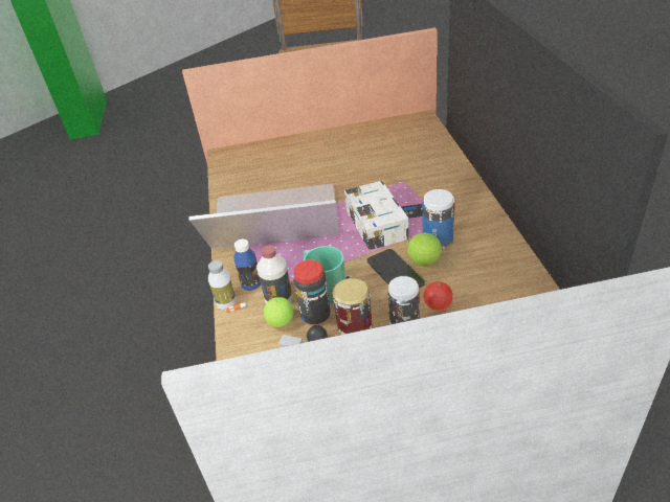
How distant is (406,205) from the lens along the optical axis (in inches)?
62.17

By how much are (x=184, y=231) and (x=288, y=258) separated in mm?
1344

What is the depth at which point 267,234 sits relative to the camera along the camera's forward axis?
1.460 metres

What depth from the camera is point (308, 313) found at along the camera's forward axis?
1.257m

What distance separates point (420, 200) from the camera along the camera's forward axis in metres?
1.591

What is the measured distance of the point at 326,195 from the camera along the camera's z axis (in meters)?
1.631

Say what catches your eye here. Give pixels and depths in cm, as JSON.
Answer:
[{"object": "bottle", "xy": [273, 275], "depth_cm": 127.0}, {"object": "jar", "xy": [403, 300], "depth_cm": 116.8}, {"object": "laptop", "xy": [270, 219], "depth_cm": 136.4}]

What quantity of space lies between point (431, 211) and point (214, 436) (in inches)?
28.44

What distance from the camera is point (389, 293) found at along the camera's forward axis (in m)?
1.183

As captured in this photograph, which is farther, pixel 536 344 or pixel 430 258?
pixel 430 258

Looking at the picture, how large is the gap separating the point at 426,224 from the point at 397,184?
0.965 feet

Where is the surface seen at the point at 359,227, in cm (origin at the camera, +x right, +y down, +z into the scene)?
(6.1, -5.8, 148.7)

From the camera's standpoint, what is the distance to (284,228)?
4.695ft

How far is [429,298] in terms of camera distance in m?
1.252

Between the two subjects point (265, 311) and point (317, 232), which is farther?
point (317, 232)

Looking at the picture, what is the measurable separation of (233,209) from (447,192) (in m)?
0.584

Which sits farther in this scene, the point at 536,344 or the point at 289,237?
the point at 289,237

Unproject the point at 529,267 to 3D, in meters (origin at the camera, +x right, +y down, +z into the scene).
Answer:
(0.439, 0.037, 1.356)
